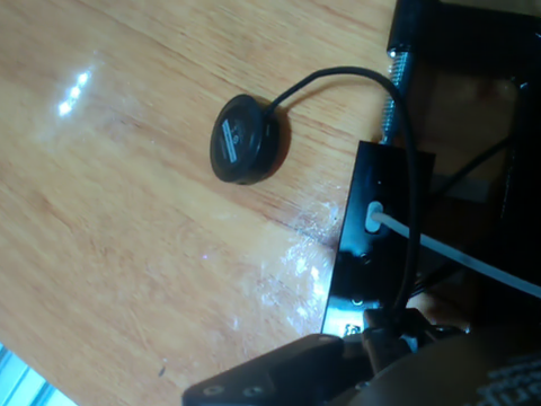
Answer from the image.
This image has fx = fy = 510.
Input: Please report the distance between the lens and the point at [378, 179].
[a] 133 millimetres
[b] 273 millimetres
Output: [b] 273 millimetres
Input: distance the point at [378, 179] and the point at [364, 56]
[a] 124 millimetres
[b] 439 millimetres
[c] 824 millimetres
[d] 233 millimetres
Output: [a] 124 millimetres
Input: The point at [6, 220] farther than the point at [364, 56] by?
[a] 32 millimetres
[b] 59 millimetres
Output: [b] 59 millimetres
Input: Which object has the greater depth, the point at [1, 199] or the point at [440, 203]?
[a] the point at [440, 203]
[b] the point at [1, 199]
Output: [b] the point at [1, 199]
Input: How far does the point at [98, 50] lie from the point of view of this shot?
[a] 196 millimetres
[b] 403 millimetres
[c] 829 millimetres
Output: [b] 403 millimetres
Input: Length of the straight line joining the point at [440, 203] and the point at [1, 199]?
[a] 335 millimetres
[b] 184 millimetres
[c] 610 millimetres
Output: [a] 335 millimetres
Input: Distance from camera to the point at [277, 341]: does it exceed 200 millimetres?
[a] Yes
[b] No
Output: [a] Yes
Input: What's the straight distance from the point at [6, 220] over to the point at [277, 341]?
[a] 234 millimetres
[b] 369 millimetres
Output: [a] 234 millimetres
